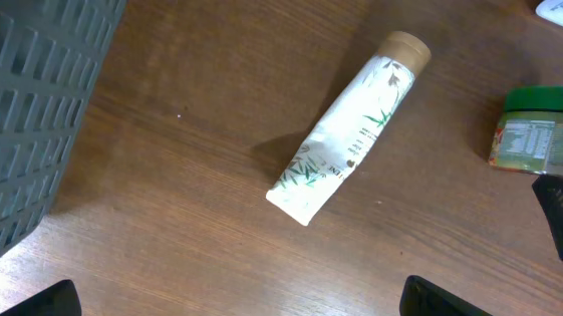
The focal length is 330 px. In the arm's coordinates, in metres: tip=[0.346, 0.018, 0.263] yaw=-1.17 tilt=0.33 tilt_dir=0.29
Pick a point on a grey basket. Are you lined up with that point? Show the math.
Grey basket: pixel (13, 51)
Where the gripper would land: (233, 180)
Offset right in the picture ≈ -0.123 m
Offset up in the picture ≈ 0.092 m
Picture right, in the arm's axes = (cos(yaw), sin(yaw)) = (cos(-1.17), sin(-1.17)) = (0.390, -0.921)
Picture up, in the arm's axes = (-sin(yaw), cos(yaw)) = (0.921, 0.390)
Move = offset right · picture right + offset up · picture up = -0.123 · (0.390, -0.921) + 0.092 · (0.921, 0.390) = (0.037, 0.149) m
Target = tip + move = (0.346, 0.018) + (0.037, 0.149) = (0.383, 0.167) m
Distance to move = √(0.037² + 0.149²) = 0.154 m
Lined up (within 0.02 m)? 0.154 ≥ 0.02, so no
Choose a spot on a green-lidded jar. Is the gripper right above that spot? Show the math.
Green-lidded jar: pixel (528, 136)
Where the gripper would land: (233, 180)
Offset right in the picture ≈ 0.287 m
Offset up in the picture ≈ 0.051 m
Picture right, in the arm's axes = (cos(yaw), sin(yaw)) = (cos(-1.17), sin(-1.17)) = (0.390, -0.921)
Picture up, in the arm's axes = (-sin(yaw), cos(yaw)) = (0.921, 0.390)
Move = offset right · picture right + offset up · picture up = 0.287 · (0.390, -0.921) + 0.051 · (0.921, 0.390) = (0.159, -0.244) m
Target = tip + move = (0.346, 0.018) + (0.159, -0.244) = (0.505, -0.226) m
Distance to move = √(0.159² + (-0.244)²) = 0.291 m
Lined up (within 0.02 m)? 0.291 ≥ 0.02, so no
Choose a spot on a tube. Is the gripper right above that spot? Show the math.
Tube: pixel (336, 145)
Where the gripper would land: (233, 180)
Offset right in the picture ≈ 0.106 m
Offset up in the picture ≈ 0.040 m
Picture right, in the arm's axes = (cos(yaw), sin(yaw)) = (cos(-1.17), sin(-1.17)) = (0.390, -0.921)
Picture up, in the arm's axes = (-sin(yaw), cos(yaw)) = (0.921, 0.390)
Move = offset right · picture right + offset up · picture up = 0.106 · (0.390, -0.921) + 0.040 · (0.921, 0.390) = (0.078, -0.082) m
Target = tip + move = (0.346, 0.018) + (0.078, -0.082) = (0.424, -0.064) m
Distance to move = √(0.078² + (-0.082)²) = 0.113 m
Lined up (within 0.02 m)? 0.113 ≥ 0.02, so no
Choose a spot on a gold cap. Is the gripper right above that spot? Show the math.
Gold cap: pixel (403, 48)
Where the gripper would land: (233, 180)
Offset right in the picture ≈ 0.159 m
Offset up in the picture ≈ 0.131 m
Picture right, in the arm's axes = (cos(yaw), sin(yaw)) = (cos(-1.17), sin(-1.17)) = (0.390, -0.921)
Picture up, in the arm's axes = (-sin(yaw), cos(yaw)) = (0.921, 0.390)
Move = offset right · picture right + offset up · picture up = 0.159 · (0.390, -0.921) + 0.131 · (0.921, 0.390) = (0.183, -0.095) m
Target = tip + move = (0.346, 0.018) + (0.183, -0.095) = (0.529, -0.077) m
Distance to move = √(0.183² + (-0.095)²) = 0.206 m
Lined up (within 0.02 m)? 0.206 ≥ 0.02, so no
